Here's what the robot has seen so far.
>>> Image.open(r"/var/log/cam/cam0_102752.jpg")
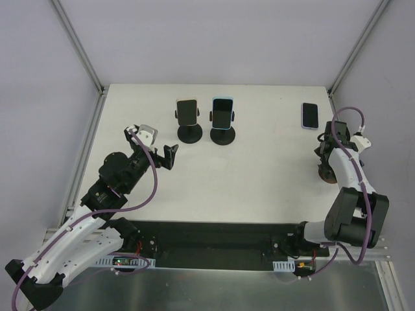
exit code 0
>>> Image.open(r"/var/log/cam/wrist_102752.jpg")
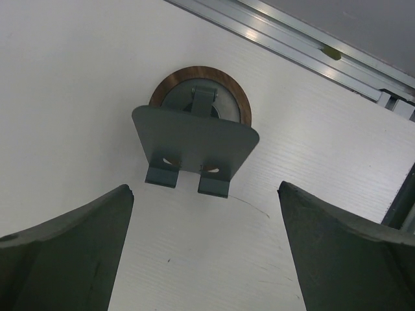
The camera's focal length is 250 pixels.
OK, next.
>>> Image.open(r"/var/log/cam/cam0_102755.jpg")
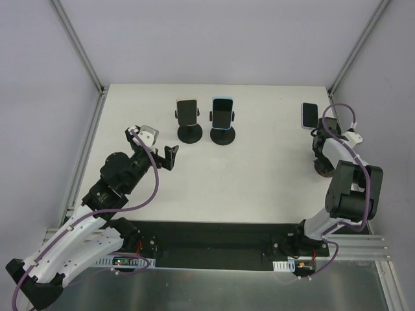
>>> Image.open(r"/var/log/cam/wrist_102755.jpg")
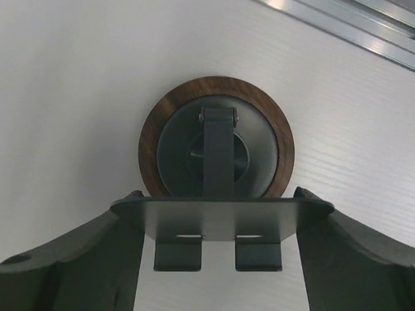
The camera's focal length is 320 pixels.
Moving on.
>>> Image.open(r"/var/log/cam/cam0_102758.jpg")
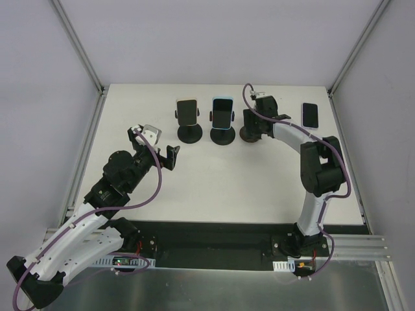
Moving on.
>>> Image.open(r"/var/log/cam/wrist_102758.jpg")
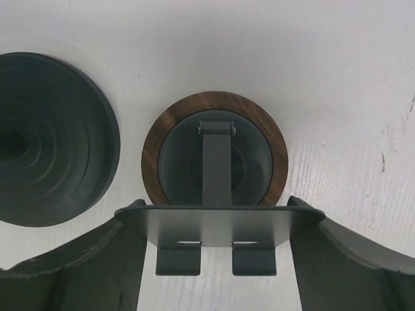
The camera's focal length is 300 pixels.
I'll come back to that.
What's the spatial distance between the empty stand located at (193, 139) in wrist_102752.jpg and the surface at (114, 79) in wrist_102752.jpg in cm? 12.1 centimetres
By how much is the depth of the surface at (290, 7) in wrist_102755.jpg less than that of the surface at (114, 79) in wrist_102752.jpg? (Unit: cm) 3.2 centimetres
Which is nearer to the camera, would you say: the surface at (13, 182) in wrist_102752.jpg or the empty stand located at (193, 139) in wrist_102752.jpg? The empty stand located at (193, 139) in wrist_102752.jpg
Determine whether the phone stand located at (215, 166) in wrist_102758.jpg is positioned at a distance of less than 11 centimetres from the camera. No
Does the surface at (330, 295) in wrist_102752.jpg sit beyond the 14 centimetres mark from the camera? No
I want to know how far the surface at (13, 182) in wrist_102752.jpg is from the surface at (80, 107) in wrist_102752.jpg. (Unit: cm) 9.5 centimetres
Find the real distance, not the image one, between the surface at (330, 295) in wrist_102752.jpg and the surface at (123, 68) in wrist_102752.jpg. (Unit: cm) 21.7 centimetres
